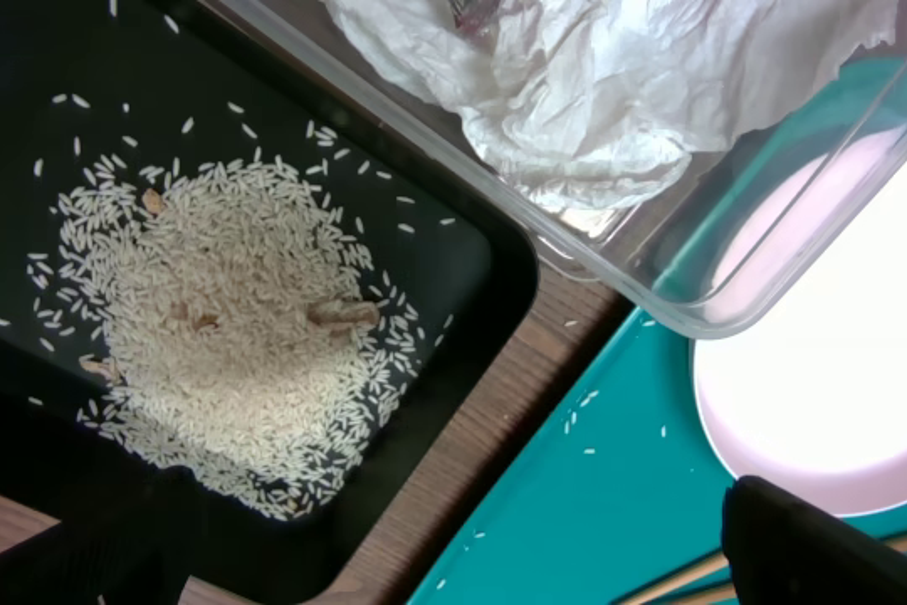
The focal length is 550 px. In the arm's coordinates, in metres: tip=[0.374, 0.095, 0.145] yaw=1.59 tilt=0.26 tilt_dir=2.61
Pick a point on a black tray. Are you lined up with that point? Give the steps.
Black tray: pixel (17, 52)
Where the gripper would land: (416, 301)
Gap right in the image: about -0.144 m
Gap up in the image: about 0.096 m
Image right, in the arm's axes = (cos(yaw), sin(yaw)) = (cos(1.59), sin(1.59)) = (-0.019, 1.000)
Image up, in the arm's axes = (-sin(yaw), cos(yaw)) = (-1.000, -0.019)
Move = gap right * image right + gap up * image up = -0.144 * (-0.019, 1.000) + 0.096 * (-1.000, -0.019) = (-0.093, -0.146) m
Target = tip + move = (0.374, 0.095) + (-0.093, -0.146) = (0.281, -0.051) m
Distance to move = sqrt((-0.093)^2 + (-0.146)^2) = 0.173 m
Lined up (within 0.02 m)? 0.173 >= 0.02, so no
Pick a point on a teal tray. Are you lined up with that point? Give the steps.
Teal tray: pixel (592, 521)
Where the gripper would land: (416, 301)
Gap right in the image: about 0.090 m
Gap up in the image: about -0.120 m
Image right, in the arm's axes = (cos(yaw), sin(yaw)) = (cos(1.59), sin(1.59)) = (-0.019, 1.000)
Image up, in the arm's axes = (-sin(yaw), cos(yaw)) = (-1.000, -0.019)
Move = gap right * image right + gap up * image up = 0.090 * (-0.019, 1.000) + (-0.120) * (-1.000, -0.019) = (0.118, 0.092) m
Target = tip + move = (0.374, 0.095) + (0.118, 0.092) = (0.492, 0.187) m
Distance to move = sqrt(0.118^2 + 0.092^2) = 0.150 m
Lined up (within 0.02 m)? 0.150 >= 0.02, so no
